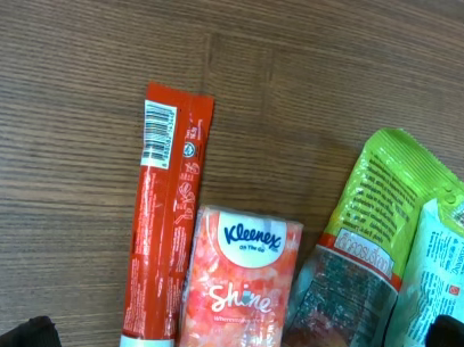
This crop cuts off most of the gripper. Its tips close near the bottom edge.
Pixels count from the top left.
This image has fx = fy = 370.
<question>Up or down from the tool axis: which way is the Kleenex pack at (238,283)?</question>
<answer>down</answer>
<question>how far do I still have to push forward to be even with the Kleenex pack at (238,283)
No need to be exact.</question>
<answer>approximately 7 centimeters</answer>
